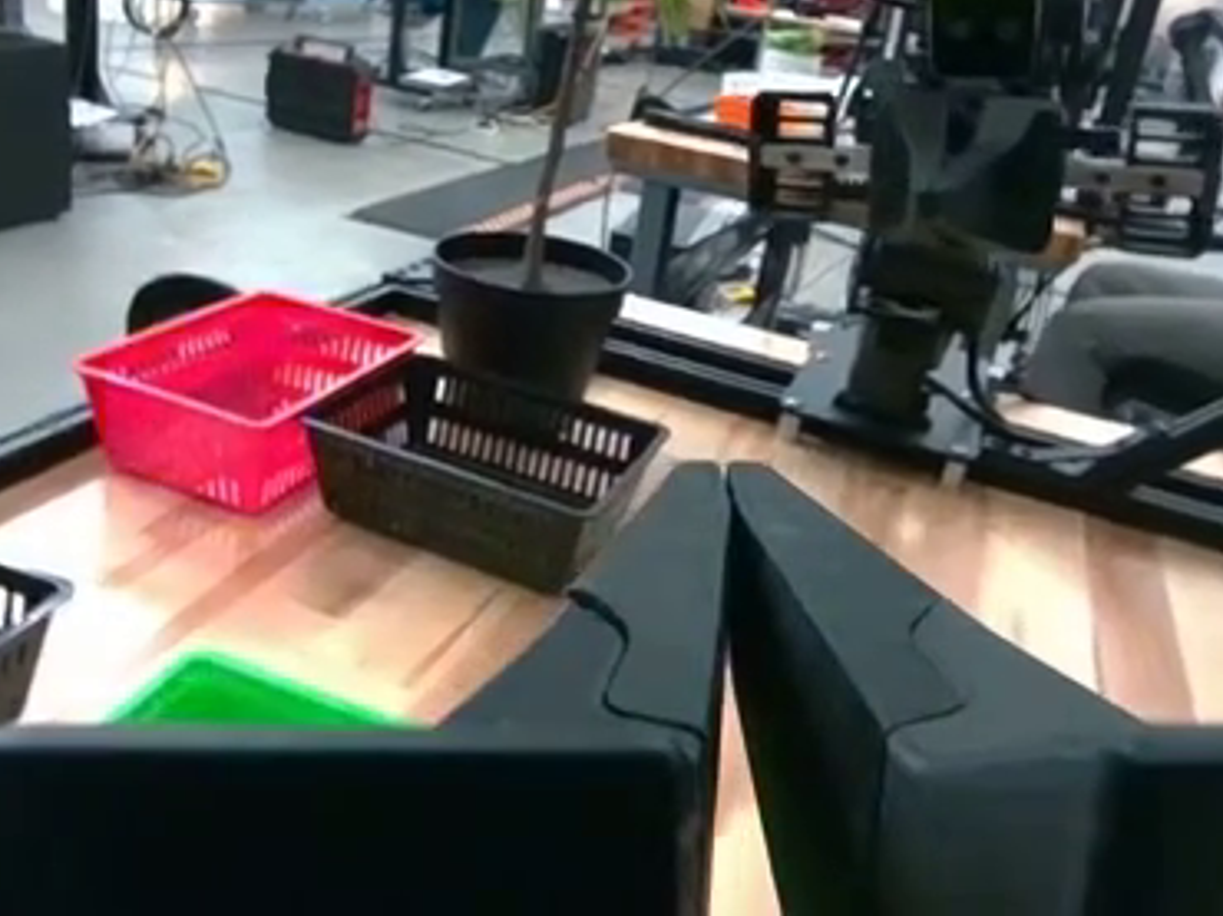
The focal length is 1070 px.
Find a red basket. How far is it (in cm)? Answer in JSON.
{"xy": [279, 358], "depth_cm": 66.8}
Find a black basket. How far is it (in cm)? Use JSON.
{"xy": [520, 451], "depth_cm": 61.9}
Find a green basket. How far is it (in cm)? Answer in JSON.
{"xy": [213, 689], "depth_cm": 32.3}
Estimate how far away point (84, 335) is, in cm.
261.8
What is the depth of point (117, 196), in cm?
368.3
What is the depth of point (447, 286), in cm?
63.2
